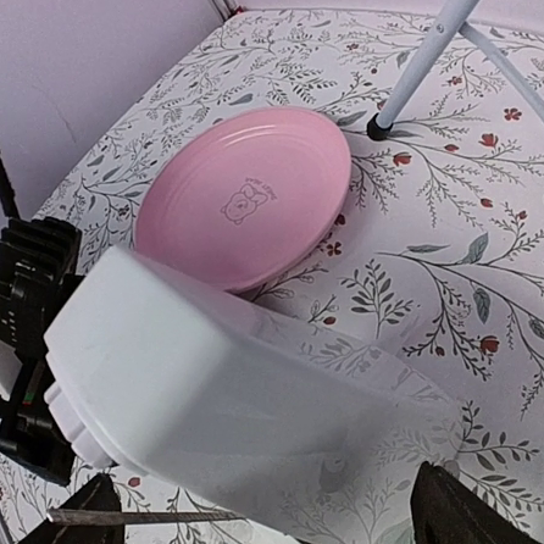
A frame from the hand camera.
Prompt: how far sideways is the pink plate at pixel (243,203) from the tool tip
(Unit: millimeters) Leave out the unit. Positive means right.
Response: -17

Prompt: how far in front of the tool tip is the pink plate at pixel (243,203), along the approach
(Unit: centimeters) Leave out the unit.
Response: 29

